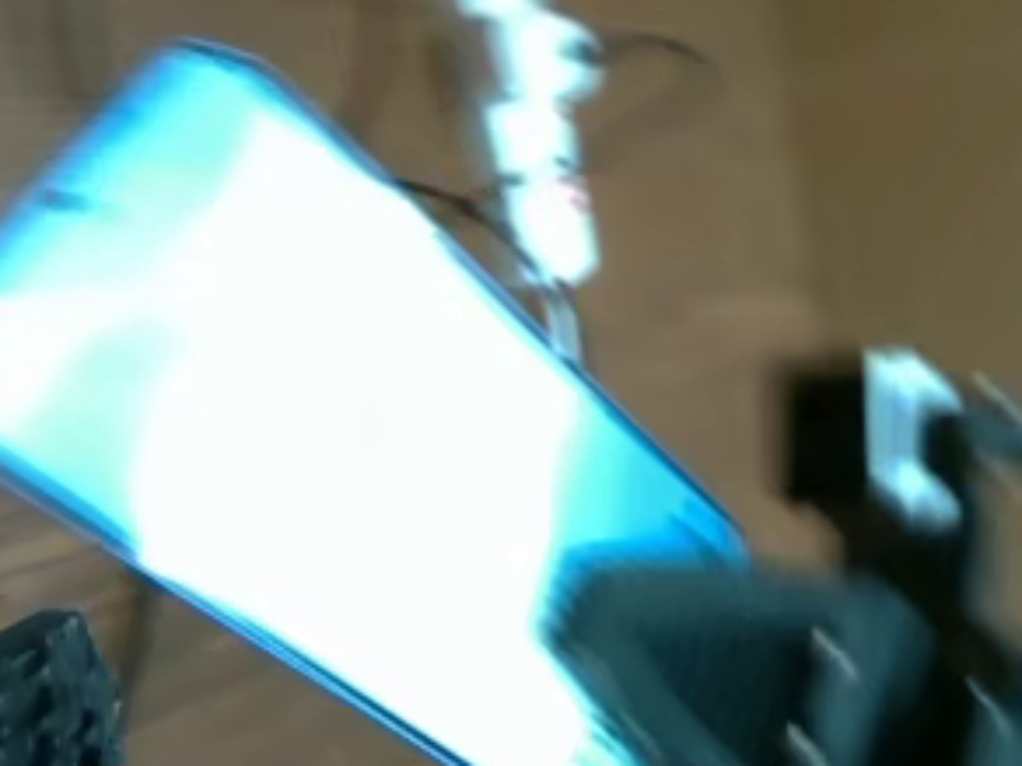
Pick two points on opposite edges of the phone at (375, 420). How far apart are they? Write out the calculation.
Physical span ~ 7.6 cm
Edge pixels: (230, 625), (482, 272)
Span in the image = sqrt((482 - 230)**2 + (625 - 272)**2) = 434 px
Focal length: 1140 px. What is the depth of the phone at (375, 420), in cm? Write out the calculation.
Distance = focal length * physical span / span in the image = 1140 * 7.6 / 434 = 20.0 cm
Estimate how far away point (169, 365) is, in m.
0.182
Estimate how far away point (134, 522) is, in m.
0.176
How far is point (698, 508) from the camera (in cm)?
25.0
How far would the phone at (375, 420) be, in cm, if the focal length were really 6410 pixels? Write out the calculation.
Distance = focal length * physical span / span in the image = 6410 * 7.6 / 434 = 112.2 cm
